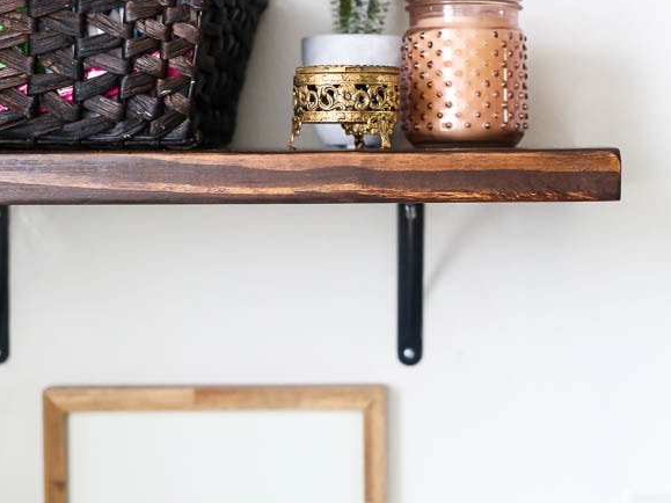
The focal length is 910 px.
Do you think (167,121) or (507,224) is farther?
(507,224)

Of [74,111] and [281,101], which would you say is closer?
[74,111]

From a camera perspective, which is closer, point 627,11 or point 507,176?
point 507,176

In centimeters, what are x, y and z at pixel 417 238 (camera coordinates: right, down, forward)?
(7, -1, 78)

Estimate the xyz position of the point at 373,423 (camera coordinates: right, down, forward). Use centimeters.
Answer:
(3, 15, 79)

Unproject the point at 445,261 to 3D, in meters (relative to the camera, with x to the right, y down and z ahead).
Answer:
(0.10, 0.01, 0.80)

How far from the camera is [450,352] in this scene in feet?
2.62

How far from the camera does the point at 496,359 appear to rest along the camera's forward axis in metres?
0.80

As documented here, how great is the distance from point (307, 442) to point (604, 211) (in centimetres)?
33

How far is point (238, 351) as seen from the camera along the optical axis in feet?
2.62

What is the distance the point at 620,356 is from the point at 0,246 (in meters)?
0.55

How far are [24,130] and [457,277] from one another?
0.38 m

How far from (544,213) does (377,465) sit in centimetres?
26

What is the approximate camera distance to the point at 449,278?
0.80m

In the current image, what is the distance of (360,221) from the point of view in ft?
2.60

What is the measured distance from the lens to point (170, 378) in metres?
0.80

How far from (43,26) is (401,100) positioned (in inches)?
10.1

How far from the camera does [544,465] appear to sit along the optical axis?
805 millimetres

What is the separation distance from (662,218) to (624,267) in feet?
0.17

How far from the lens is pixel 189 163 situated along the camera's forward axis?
58 cm

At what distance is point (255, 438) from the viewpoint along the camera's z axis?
80cm
